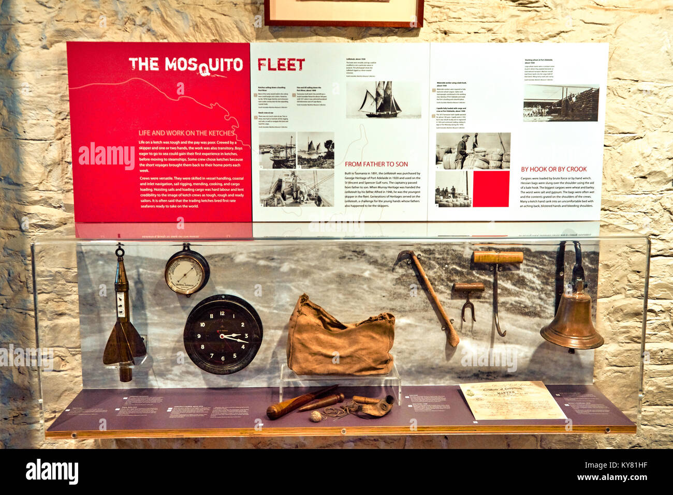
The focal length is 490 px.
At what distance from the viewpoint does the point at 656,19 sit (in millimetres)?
2324

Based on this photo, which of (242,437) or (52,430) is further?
(242,437)

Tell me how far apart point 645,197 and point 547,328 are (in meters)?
0.85

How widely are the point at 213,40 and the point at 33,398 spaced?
1986mm

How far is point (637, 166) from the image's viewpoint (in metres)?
2.41

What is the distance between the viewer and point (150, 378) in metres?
2.28

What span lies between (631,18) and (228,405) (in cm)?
261

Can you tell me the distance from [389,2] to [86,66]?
1448 mm

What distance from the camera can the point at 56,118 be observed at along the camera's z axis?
231 cm

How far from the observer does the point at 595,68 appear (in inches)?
92.1

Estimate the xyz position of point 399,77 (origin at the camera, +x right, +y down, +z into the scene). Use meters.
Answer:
(0.30, -0.81, 2.33)

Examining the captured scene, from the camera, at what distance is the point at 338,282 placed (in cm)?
228

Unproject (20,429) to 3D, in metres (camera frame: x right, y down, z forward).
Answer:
(-1.60, 0.92, 2.48)

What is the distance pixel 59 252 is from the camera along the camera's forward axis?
2.08m

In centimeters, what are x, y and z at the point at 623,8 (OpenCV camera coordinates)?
(136, -114, 232)

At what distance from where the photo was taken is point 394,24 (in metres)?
2.30

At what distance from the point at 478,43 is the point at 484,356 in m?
1.49

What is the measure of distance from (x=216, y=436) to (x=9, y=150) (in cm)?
167

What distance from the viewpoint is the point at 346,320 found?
7.54 ft

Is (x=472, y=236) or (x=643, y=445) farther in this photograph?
(x=643, y=445)
